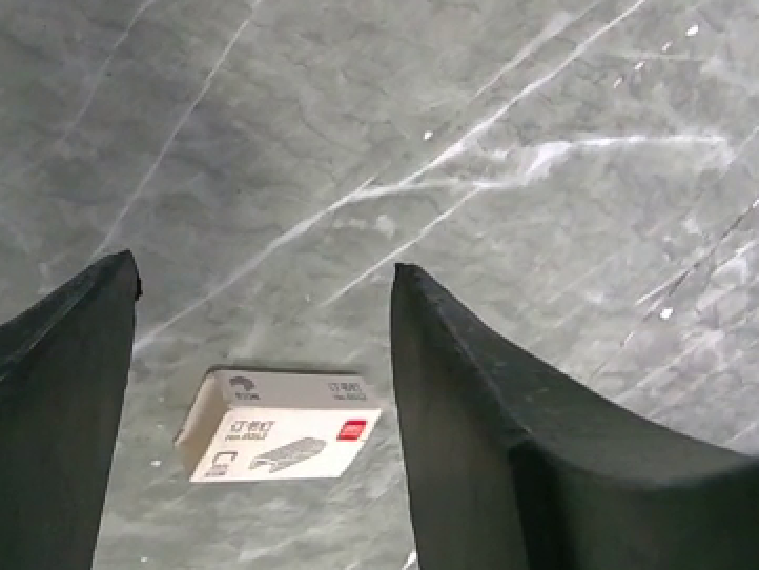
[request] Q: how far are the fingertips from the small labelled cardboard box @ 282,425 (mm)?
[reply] 100mm from the fingertips.
